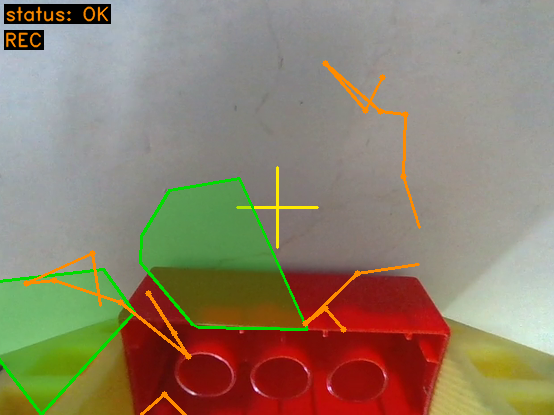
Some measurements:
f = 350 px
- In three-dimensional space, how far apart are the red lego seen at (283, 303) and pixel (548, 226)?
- approx. 6.6 cm
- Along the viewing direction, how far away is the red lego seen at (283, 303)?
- approx. 7.4 cm
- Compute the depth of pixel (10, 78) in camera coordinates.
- approx. 7.3 cm
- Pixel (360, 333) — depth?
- approx. 7.6 cm
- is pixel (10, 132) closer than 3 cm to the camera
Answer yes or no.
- no
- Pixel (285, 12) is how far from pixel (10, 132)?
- approx. 6.5 cm
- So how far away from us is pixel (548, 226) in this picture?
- approx. 8.3 cm
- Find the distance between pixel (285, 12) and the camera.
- approx. 6.7 cm
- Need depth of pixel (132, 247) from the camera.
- approx. 8.6 cm
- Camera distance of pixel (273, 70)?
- approx. 7.1 cm
